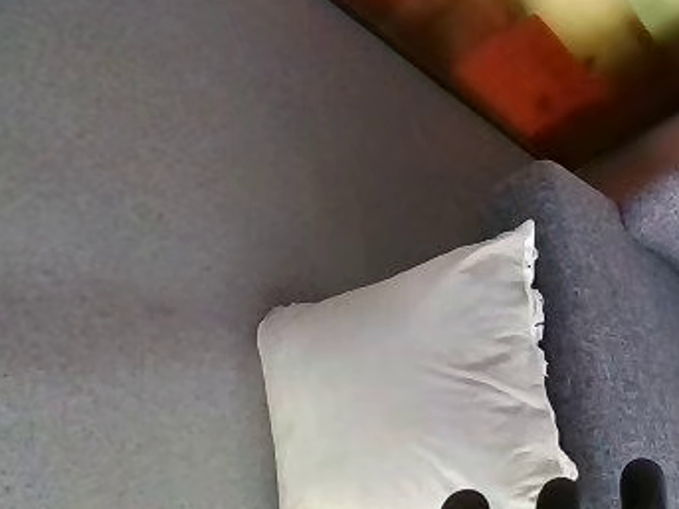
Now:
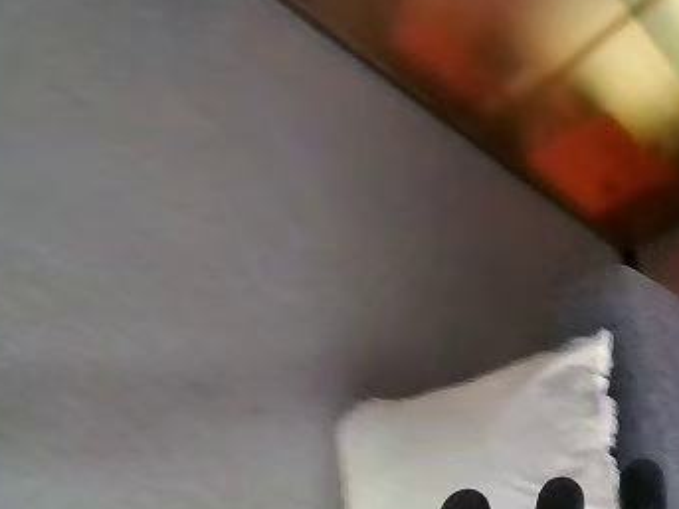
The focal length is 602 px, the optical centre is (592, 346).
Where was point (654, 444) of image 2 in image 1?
[582, 335]
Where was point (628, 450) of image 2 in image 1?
[556, 339]
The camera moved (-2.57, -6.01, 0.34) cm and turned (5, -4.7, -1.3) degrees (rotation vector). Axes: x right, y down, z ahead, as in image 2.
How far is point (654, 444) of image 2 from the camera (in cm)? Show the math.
Match in image 1: (582, 335)
Lens distortion: small
Corrected for the turn = (582, 335) rotated by (-5, 4.7, 1.3) degrees = (631, 388)
Shift in y = 388 − 444 = -56 px
Pixels from centre = 388 − 346 = 42 px
Depth = (focal length × move down − pixels from centre × move ahead) ÷ shift = (602 × (-6.01) − 42 × 0.34) ÷ (-56) = (-3618.02 − 14.28) ÷ (-56) = -3632.3 ÷ (-56) = 64.9 cm
